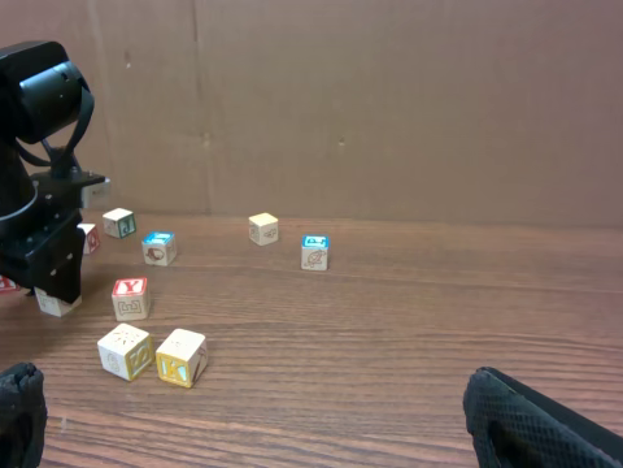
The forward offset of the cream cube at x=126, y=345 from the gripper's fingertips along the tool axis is 19cm.
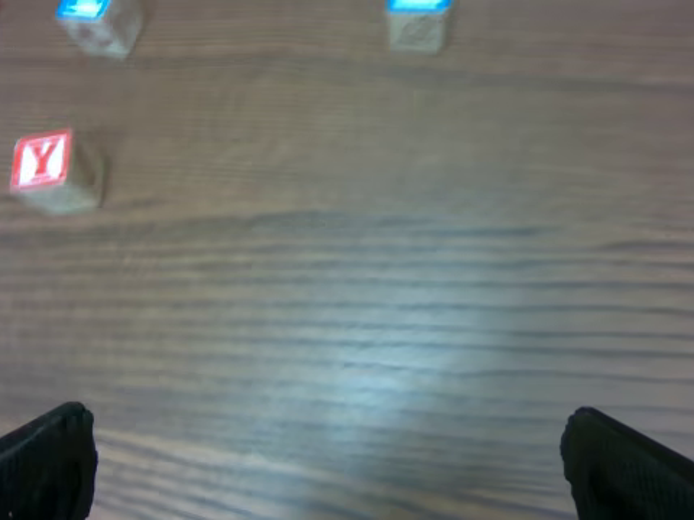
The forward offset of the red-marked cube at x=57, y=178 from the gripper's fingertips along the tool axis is 15cm.
